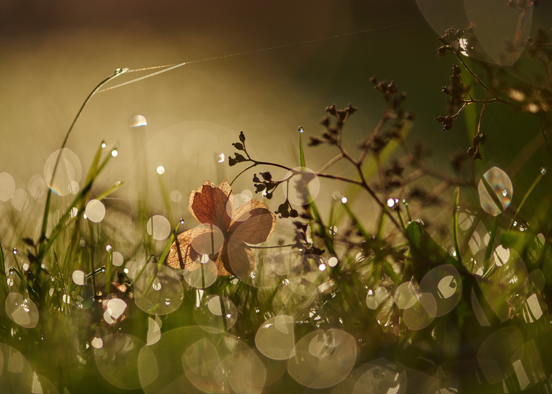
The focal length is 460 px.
Tell me the distance between the sunlit grass blade seen at (69, 210) and the blade of grass seen at (58, 156). In cm, please. Round it.
About 2 centimetres, straight-line.

Tell me the distance from the viewpoint to the green grass blade seen at (456, 224). In cm, please. Round it.
10 centimetres, roughly.

Say the depth of the brown petal seen at (209, 206). In cm, please. Round it.
Around 11 centimetres.

How far does the blade of grass seen at (58, 156) lie from the point of view of this shot, in cm? Round it.
Its depth is about 12 centimetres.

Range to the sunlit grass blade seen at (69, 210), in cm? Round it.
Roughly 11 centimetres.

Give the 3D distance separating the brown petal seen at (209, 206) and the spot at pixel (471, 297). In cm, please. Round it.
About 6 centimetres, straight-line.

Find the depth of the spot at pixel (425, 282). In cm, please. Round it.
Depth: 9 centimetres.

